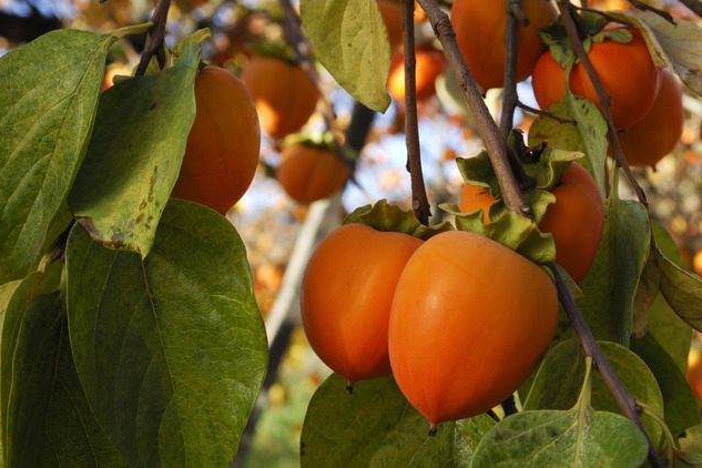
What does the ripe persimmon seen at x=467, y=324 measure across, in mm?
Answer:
61 millimetres
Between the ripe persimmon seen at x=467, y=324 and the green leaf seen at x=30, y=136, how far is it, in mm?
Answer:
195 millimetres
